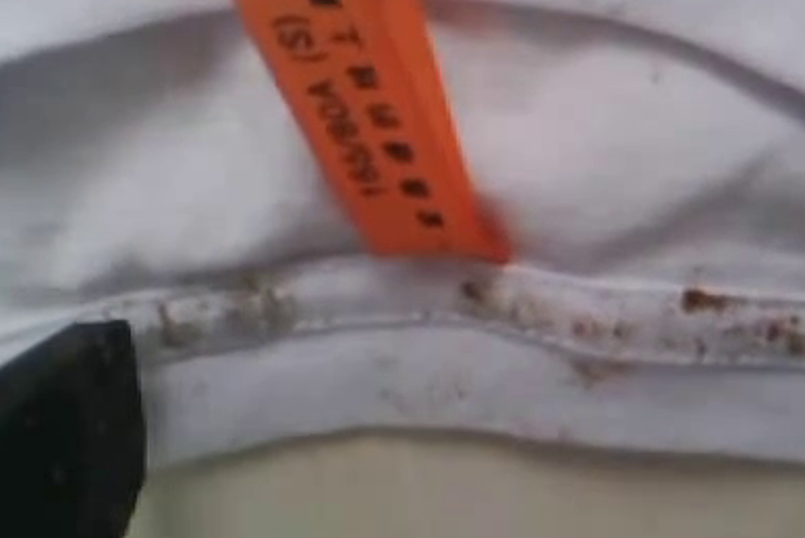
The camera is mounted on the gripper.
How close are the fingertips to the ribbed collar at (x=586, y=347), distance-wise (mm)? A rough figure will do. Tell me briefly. 11 millimetres, roughly.
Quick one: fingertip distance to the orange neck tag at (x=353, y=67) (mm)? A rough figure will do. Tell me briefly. Around 45 millimetres to the orange neck tag at (x=353, y=67).
